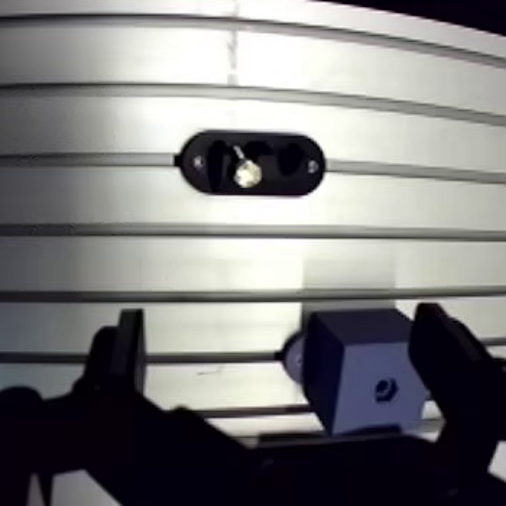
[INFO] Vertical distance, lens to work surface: 0.39 m
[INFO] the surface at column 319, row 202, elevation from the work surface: 0.00 m
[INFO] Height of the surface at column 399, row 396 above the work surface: 0.07 m
